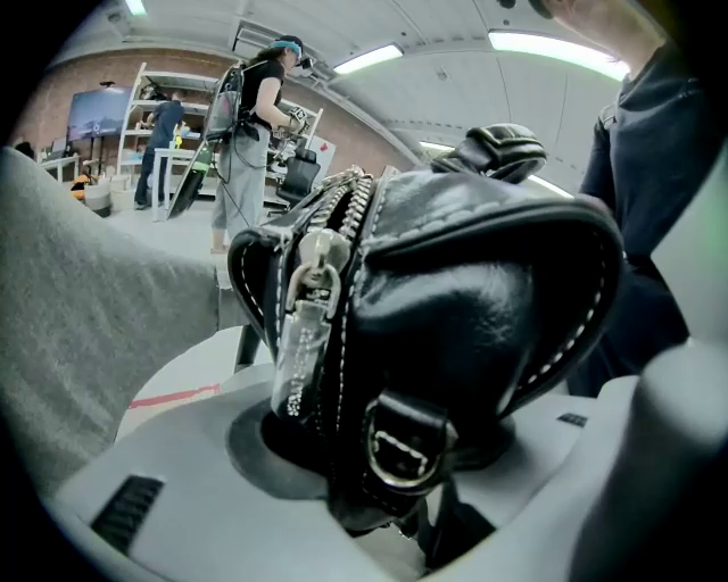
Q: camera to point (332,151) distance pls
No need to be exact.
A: 282 cm.
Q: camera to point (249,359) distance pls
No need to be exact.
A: 30 cm.
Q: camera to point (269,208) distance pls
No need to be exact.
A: 241 cm.
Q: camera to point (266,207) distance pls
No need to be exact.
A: 244 cm.
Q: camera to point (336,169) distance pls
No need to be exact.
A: 314 cm.
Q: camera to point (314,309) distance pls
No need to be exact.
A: 8 cm.
